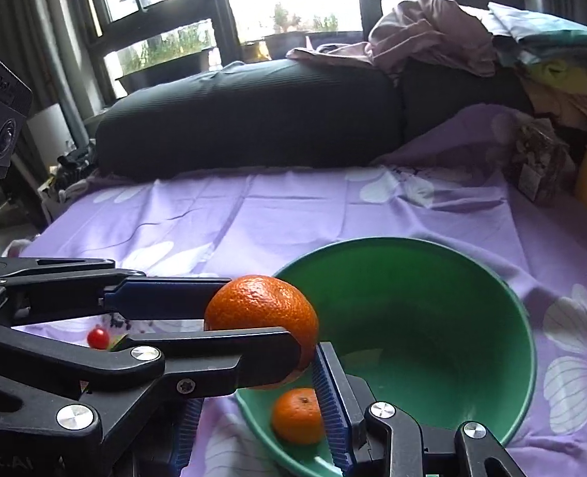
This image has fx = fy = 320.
| closer to camera (the surface at <80, 70> vs the surface at <230, 378>) | the surface at <230, 378> |
| distance from camera to the surface at <425, 20> | 46.1 cm |
| greater camera distance (the surface at <187, 65>, the surface at <159, 190>) | the surface at <187, 65> |
| the surface at <334, 118> or the surface at <141, 285> nearer camera | the surface at <141, 285> |
| distance between the surface at <187, 65> and the surface at <159, 190> | 95.4 cm |
| the surface at <230, 378> ↔ the surface at <80, 70> distance | 158.3 cm |
